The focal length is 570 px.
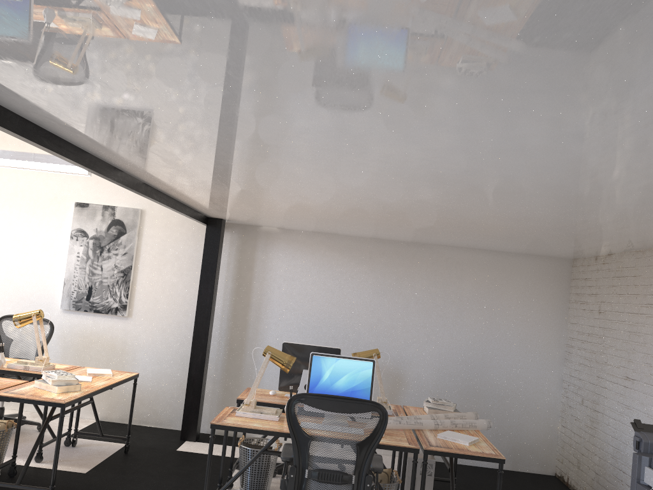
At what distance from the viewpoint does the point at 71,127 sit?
2570mm

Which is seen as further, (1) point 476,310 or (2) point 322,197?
(1) point 476,310

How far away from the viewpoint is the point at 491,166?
2.45 m

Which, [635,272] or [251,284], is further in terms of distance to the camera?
[251,284]

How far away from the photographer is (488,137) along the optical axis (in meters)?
2.03

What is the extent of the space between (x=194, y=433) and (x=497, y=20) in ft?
17.5

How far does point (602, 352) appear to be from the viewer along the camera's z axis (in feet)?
16.9

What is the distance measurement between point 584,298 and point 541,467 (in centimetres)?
184

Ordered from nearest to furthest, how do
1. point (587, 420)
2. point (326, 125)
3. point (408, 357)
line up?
point (326, 125) < point (587, 420) < point (408, 357)

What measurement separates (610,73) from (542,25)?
0.31 m

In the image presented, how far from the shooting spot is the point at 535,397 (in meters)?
5.98

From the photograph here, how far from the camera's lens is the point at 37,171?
632cm

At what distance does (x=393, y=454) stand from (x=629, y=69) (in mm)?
4229

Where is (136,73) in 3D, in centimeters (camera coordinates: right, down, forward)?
(-59, -56, 176)

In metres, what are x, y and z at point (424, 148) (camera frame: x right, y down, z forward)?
(0.39, -0.42, 2.27)

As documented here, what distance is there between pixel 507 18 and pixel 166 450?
16.9 feet

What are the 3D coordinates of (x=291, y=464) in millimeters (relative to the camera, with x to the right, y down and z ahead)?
(-312, 1893, 5075)

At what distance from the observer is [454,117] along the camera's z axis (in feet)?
6.08

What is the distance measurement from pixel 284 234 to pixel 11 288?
3.08 m

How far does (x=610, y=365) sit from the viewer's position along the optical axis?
196 inches

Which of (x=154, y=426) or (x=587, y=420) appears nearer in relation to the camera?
(x=587, y=420)

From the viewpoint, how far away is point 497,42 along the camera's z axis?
1.30 meters

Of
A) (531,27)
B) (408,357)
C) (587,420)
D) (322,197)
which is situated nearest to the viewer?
(531,27)
